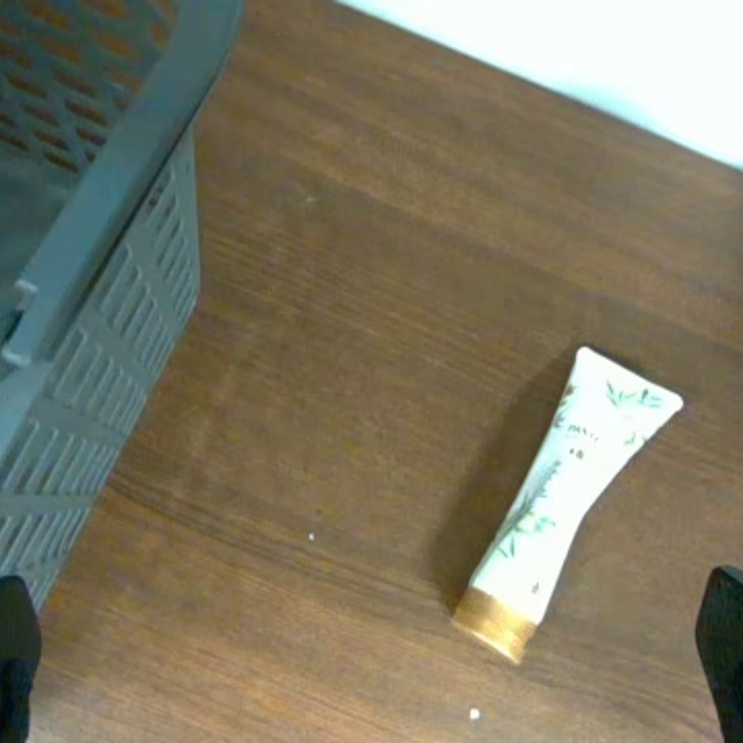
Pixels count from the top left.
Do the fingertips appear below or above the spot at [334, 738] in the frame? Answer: above
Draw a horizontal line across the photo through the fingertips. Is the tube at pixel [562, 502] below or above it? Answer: above
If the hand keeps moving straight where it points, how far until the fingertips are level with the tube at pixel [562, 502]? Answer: about 0.281 metres
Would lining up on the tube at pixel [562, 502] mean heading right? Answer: yes
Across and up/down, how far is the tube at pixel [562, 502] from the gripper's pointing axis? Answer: right 0.122 metres, then down 0.193 metres
